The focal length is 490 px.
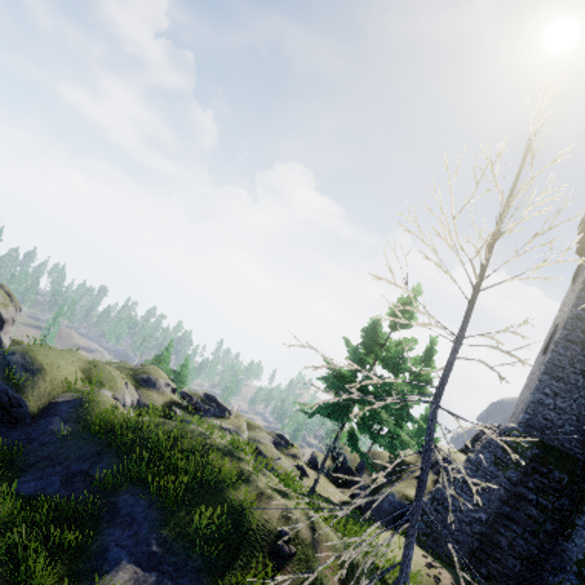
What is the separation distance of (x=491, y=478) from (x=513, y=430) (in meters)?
2.83

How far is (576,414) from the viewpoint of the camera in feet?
90.8

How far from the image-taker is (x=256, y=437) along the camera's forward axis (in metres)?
28.1

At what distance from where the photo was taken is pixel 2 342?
3152cm

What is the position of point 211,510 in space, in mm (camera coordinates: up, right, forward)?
(-4923, -1895, 10897)

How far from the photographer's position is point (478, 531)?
26.1 metres

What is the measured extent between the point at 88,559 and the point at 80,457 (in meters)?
3.96

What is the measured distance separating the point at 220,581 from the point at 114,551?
7.43ft

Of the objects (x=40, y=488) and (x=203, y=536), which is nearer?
(x=203, y=536)

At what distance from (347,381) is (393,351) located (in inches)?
112

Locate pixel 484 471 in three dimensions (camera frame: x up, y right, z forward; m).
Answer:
(-9.22, 9.48, 26.96)

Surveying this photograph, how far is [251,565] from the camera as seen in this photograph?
33.6ft

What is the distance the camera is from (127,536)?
10077 mm

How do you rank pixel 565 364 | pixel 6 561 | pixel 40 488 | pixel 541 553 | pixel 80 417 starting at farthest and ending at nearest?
pixel 565 364 > pixel 541 553 > pixel 80 417 > pixel 40 488 > pixel 6 561

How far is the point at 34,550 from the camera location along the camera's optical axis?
950 centimetres

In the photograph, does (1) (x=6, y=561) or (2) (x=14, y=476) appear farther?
(2) (x=14, y=476)

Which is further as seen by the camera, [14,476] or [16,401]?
[16,401]

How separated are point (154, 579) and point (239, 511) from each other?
2.70m

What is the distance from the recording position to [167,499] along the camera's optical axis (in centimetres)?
1122

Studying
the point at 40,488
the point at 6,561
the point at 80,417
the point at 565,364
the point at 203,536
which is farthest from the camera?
the point at 565,364

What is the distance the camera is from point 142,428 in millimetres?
14445

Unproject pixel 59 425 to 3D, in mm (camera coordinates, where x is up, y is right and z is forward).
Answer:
(-4264, -7493, 14697)

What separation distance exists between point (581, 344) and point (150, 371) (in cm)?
2307
